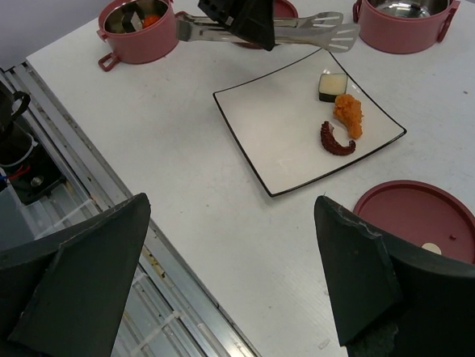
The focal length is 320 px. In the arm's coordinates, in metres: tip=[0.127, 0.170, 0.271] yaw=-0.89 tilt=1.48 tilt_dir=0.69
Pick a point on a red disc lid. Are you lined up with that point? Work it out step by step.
Red disc lid: at (418, 219)
Going straight down, the gripper lands at: (267, 307)
Error right in the picture ≈ 0.191 m
Error up in the picture ≈ 0.096 m
Picture right, in the arm's axes = (cos(yaw), sin(yaw)) = (cos(-0.89), sin(-0.89)) = (0.629, -0.777)
Picture up, in the arm's axes = (-sin(yaw), cos(yaw)) = (0.777, 0.629)
Move = error right × picture right + error up × picture up = 0.191 × (0.629, -0.777) + 0.096 × (0.777, 0.629) = (0.195, -0.088) m
New position = tip + move = (0.127, 0.170) + (0.195, -0.088) = (0.322, 0.082) m
Distance to move = √(0.195² + (-0.088)²) = 0.214 m
Lined up (within 0.02 m)? 0.214 ≥ 0.02, so no
